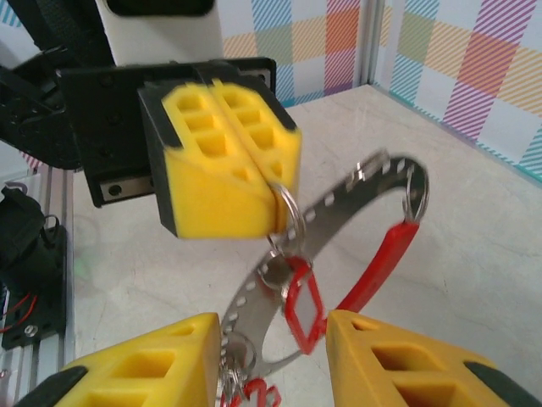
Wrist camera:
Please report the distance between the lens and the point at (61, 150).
23.2cm
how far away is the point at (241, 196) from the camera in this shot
10.0cm
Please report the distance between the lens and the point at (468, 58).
60.4cm
